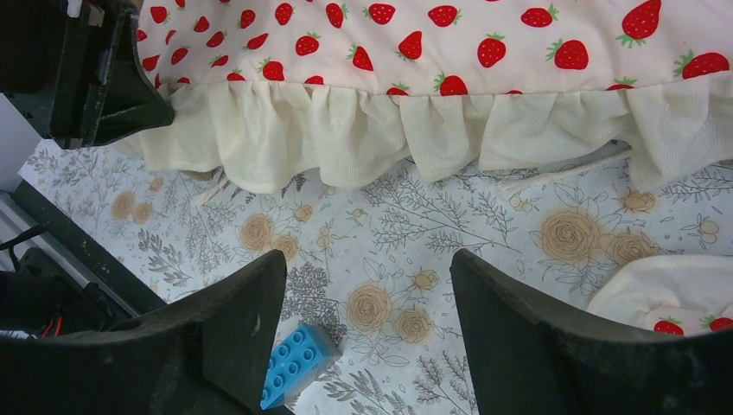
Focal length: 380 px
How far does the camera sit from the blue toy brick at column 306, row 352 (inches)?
Depth: 11.3 inches.
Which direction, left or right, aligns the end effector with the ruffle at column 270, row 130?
Left.
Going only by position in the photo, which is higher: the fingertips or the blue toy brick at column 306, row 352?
In the photo, the fingertips appear higher than the blue toy brick at column 306, row 352.
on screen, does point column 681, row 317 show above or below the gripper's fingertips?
In the image, point column 681, row 317 is below the gripper's fingertips.
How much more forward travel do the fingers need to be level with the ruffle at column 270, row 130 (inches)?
5.5 inches from the fingertips.
